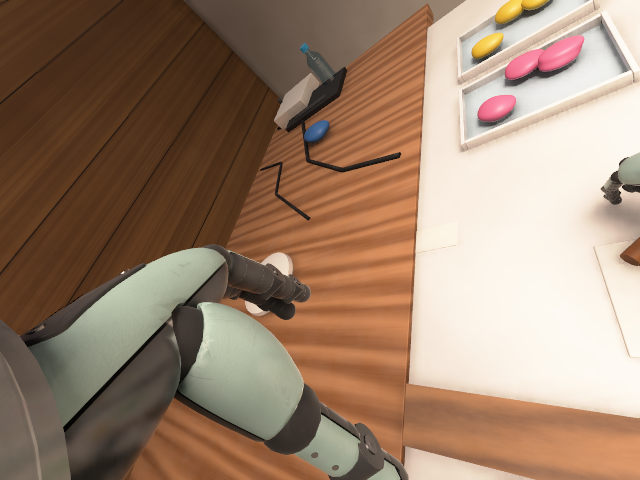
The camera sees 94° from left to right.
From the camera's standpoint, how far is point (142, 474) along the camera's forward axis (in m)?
0.84

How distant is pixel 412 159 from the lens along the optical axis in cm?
71.8

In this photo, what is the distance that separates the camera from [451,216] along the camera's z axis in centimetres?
57.1

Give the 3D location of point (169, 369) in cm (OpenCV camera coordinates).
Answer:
(-3.1, 2.7, 6.2)

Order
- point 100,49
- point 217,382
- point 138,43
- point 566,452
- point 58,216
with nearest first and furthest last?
point 217,382 → point 566,452 → point 58,216 → point 100,49 → point 138,43

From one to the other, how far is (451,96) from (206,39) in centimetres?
204.8

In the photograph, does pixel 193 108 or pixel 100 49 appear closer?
pixel 100 49

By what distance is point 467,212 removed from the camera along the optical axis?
55.1cm

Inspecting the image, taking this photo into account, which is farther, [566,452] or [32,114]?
[32,114]

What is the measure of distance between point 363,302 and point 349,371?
0.430 feet

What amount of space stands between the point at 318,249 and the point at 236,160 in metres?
1.50

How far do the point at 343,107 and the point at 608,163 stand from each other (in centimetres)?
88.6

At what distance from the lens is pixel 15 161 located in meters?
1.25

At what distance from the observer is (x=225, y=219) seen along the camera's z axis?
1.90 metres

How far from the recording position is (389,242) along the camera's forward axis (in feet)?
2.08

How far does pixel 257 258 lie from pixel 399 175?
0.54m

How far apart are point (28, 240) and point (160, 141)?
2.604 ft

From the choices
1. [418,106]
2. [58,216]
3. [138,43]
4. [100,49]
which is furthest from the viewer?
[138,43]

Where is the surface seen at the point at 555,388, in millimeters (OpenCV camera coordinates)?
(274, 173, 350)

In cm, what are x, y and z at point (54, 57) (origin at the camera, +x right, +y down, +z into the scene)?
(-126.3, -86.8, 142.9)

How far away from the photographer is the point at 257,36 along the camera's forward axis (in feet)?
7.03

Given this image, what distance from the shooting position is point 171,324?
2.69 inches

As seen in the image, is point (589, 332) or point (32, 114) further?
point (32, 114)
